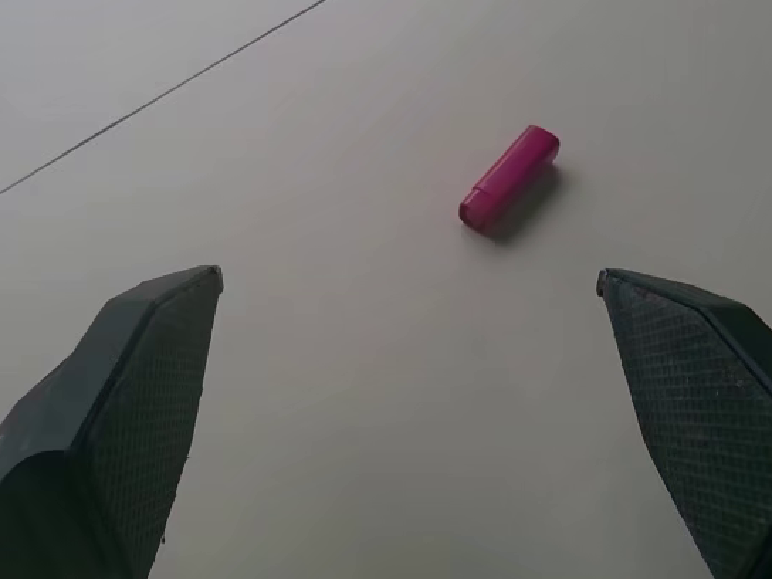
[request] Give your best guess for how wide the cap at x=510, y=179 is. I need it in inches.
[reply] 0.4 in
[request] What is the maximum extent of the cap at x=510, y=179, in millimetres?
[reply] 35 mm
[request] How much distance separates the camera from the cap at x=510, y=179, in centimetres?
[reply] 15.1 cm
